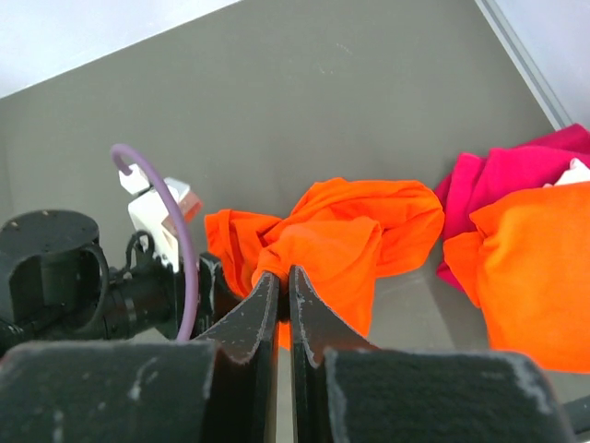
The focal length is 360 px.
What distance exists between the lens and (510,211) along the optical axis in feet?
1.13

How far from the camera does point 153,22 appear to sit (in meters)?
0.58

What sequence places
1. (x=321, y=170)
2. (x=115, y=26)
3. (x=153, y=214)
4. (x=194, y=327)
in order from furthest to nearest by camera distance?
(x=115, y=26) → (x=321, y=170) → (x=194, y=327) → (x=153, y=214)

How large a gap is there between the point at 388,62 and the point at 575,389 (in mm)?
482

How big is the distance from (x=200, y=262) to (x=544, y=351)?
1.066ft

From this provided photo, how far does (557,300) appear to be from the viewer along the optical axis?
0.32 meters

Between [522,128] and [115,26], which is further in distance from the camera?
[115,26]

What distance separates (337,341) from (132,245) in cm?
29.8

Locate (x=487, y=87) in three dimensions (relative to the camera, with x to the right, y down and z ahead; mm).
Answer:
(272, -194, 505)

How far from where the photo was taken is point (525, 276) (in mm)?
330

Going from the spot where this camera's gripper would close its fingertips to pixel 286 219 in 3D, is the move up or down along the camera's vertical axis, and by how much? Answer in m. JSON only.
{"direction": "up", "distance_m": 0.027}

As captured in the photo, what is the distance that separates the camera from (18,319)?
0.748 ft

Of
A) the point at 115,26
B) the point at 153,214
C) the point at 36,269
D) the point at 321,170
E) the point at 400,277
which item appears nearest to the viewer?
the point at 36,269

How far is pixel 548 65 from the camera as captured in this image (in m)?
0.53

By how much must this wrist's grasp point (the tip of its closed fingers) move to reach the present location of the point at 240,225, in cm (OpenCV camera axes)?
(-6.8, -1.9, 32.4)

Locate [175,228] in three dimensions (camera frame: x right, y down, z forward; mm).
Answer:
(-99, 3, 300)

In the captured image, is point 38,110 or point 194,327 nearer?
point 194,327

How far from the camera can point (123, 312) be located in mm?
291

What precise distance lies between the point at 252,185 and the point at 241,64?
205mm

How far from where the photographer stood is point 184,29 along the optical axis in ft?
1.96

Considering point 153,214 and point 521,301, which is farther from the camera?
point 521,301

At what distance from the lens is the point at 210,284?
31.7 cm

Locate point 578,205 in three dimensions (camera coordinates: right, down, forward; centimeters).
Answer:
(26.5, -1.8, 33.4)

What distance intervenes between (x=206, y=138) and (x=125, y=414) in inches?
21.55

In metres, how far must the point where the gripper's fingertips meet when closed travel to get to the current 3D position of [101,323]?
0.20

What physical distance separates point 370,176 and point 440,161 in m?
0.10

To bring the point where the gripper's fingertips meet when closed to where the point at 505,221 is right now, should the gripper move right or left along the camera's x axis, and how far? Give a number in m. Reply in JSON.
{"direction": "right", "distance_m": 0.206}
